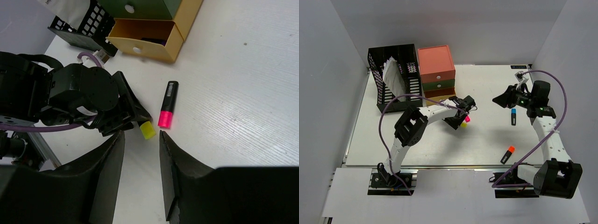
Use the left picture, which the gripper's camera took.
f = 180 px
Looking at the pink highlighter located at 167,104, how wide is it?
Close to 1 in.
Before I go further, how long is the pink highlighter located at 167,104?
4 in.
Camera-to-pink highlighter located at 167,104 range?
15 in.
